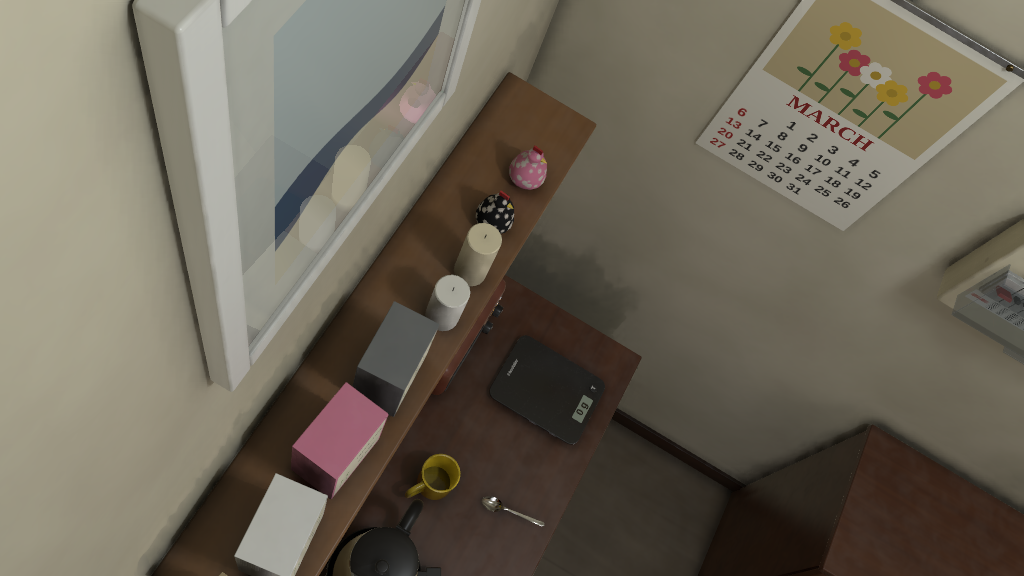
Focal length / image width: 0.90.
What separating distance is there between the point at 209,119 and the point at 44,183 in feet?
0.291

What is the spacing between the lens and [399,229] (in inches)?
53.30

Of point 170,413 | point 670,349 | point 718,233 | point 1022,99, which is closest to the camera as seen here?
point 170,413

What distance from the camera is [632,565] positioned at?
2714mm

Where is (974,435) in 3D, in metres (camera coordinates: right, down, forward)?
(1.020, 0.325, 2.049)

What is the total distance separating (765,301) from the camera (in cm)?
202.8

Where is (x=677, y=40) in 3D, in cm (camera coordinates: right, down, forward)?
(27.8, -41.6, 156.2)

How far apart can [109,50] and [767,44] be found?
49.46 inches

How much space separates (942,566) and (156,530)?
1757 mm

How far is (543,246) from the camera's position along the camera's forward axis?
7.519 feet

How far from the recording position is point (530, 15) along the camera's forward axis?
1.420 meters

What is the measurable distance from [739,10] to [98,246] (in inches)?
46.87

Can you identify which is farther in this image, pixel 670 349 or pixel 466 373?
pixel 670 349

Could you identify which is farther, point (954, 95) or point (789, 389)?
point (789, 389)

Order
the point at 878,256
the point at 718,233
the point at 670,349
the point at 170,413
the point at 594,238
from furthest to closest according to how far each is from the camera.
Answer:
the point at 670,349
the point at 594,238
the point at 718,233
the point at 878,256
the point at 170,413

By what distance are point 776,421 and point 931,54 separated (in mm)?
1279

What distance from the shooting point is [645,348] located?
96.50 inches

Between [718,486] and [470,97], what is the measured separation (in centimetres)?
191.3

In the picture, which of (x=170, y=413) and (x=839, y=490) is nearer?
(x=170, y=413)

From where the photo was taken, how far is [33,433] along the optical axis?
555 mm

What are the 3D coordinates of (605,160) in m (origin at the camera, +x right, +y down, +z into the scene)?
(0.192, -0.262, 1.909)

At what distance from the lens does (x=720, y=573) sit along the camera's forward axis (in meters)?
2.582

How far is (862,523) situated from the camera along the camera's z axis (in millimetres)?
2073
